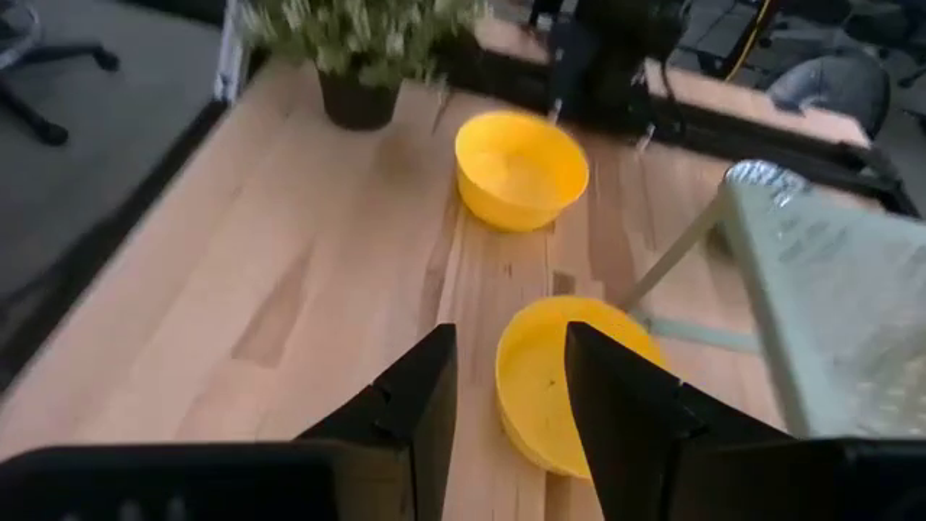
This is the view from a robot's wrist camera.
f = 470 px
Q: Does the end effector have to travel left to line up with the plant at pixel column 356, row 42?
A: yes
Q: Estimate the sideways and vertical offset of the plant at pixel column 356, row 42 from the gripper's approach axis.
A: left: 9.1 cm / up: 8.4 cm
